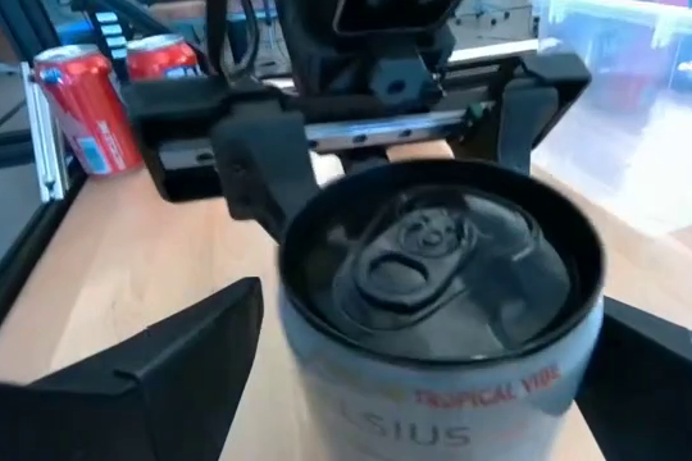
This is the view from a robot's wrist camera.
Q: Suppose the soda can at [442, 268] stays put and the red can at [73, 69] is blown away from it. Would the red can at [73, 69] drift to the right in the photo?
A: no
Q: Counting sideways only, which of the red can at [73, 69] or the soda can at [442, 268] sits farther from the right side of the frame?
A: the red can
